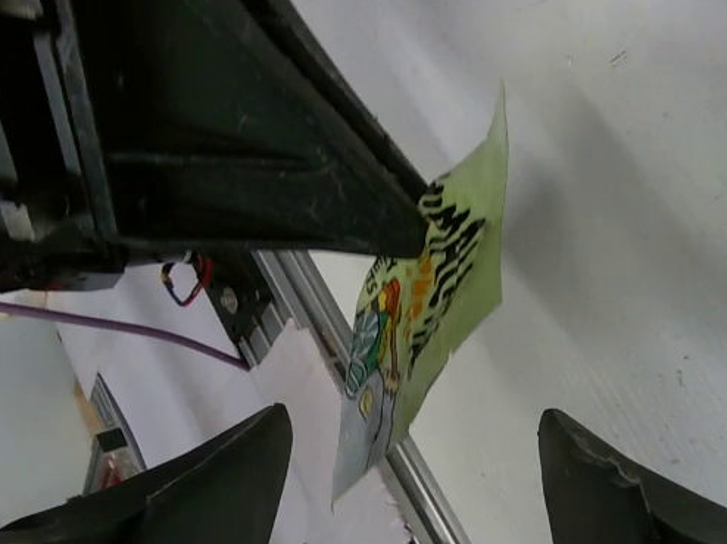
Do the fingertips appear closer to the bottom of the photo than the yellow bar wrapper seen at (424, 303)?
Yes
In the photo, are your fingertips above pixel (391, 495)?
Yes
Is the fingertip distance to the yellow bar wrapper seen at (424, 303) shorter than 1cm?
No
